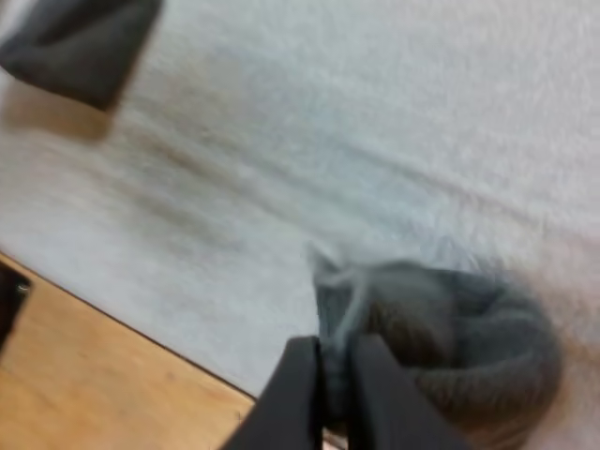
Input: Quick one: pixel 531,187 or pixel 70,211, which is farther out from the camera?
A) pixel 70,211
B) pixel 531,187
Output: A) pixel 70,211
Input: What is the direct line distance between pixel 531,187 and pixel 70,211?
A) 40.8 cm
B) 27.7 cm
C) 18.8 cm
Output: A) 40.8 cm
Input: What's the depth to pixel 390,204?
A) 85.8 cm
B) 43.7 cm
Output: B) 43.7 cm
